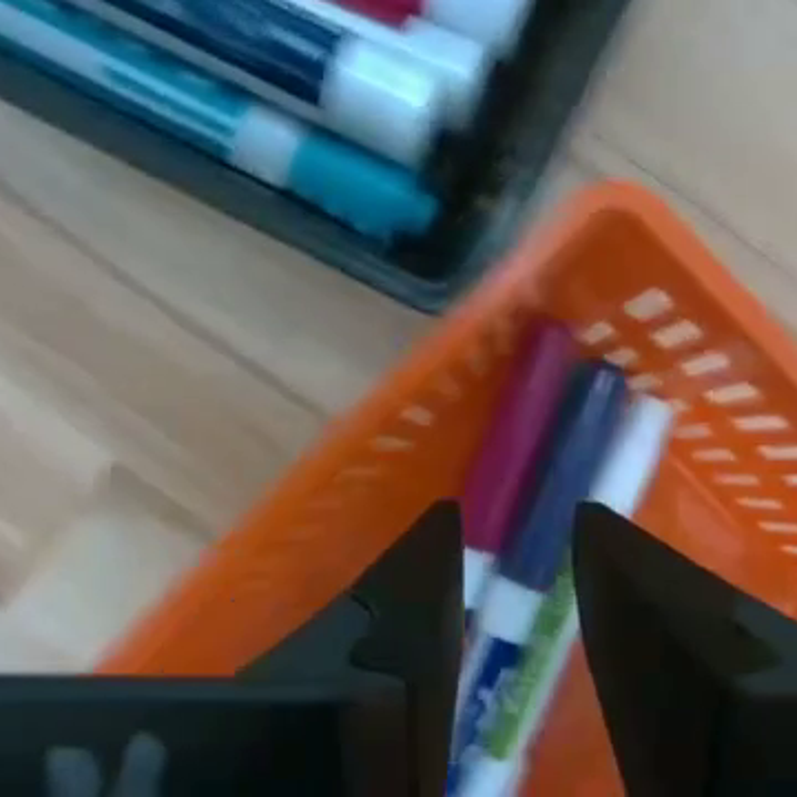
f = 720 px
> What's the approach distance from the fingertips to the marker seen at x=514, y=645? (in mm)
11 mm
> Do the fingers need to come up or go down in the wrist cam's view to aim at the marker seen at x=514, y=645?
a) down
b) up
a)
